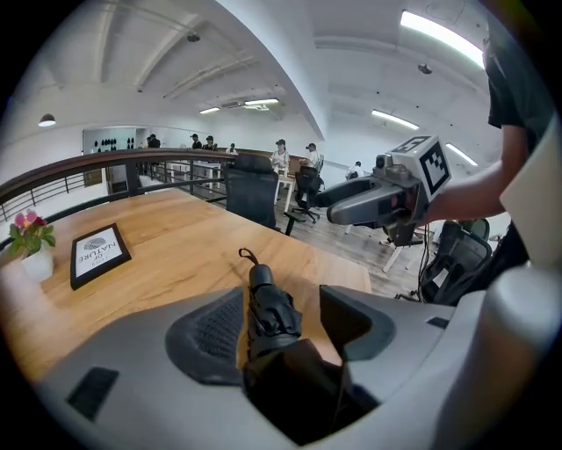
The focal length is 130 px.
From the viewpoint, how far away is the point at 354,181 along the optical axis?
0.20 meters

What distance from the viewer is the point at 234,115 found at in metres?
4.11

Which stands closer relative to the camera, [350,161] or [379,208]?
[379,208]

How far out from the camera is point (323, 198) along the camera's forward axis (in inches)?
8.37

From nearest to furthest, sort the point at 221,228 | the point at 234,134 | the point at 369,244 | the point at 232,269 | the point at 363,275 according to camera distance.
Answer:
1. the point at 232,269
2. the point at 363,275
3. the point at 221,228
4. the point at 369,244
5. the point at 234,134

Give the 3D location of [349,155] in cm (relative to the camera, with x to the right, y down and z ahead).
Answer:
(218.0, -216.0, 366.2)

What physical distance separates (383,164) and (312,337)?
0.935 ft

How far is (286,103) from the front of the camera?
128.91 inches

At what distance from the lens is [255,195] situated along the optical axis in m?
1.14

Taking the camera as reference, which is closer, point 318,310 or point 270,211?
point 318,310

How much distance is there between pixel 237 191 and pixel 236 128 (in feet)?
15.83

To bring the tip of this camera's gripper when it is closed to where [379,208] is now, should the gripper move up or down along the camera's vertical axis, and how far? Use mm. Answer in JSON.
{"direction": "up", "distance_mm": 71}

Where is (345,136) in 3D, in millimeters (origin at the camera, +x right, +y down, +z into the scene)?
(2037, -2742, 3520)

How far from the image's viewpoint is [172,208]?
0.43 m

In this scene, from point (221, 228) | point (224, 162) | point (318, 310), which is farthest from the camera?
point (224, 162)

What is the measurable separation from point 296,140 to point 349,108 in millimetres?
1965

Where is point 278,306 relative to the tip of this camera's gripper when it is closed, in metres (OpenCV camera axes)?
(-0.011, 0.047, 0.035)

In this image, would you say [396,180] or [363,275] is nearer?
[396,180]

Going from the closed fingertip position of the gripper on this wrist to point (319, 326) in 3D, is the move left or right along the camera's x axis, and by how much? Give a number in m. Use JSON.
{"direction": "right", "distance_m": 0.053}

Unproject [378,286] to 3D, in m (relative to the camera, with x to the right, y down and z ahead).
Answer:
(1.193, 0.771, 1.313)

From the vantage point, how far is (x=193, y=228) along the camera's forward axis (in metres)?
0.35

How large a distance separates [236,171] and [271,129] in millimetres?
4129

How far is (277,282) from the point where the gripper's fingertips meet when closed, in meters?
0.16

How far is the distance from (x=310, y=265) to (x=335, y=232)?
237.5cm

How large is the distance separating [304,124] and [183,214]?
4.77 metres

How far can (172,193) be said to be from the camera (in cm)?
57.1

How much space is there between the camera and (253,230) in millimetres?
421
